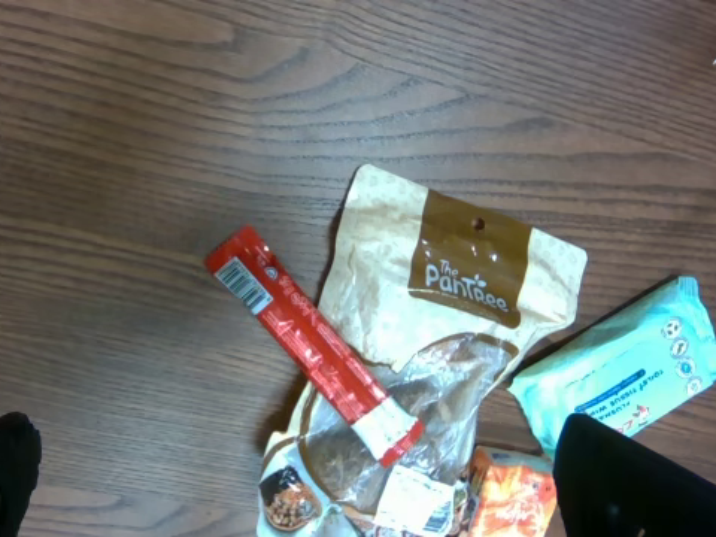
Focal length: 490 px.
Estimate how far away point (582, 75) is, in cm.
27.1
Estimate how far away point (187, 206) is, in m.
0.26
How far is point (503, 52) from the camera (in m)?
0.26
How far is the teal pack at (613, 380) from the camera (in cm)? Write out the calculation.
True size ≈ 12.6 cm
Edge pixels: (532, 427), (710, 324)
Apparent size = √((710 − 532)² + (427 − 324)²) = 206 px
Depth = focal length × true size ÷ apparent size = 490 × 12.6 ÷ 206 = 30.0 cm
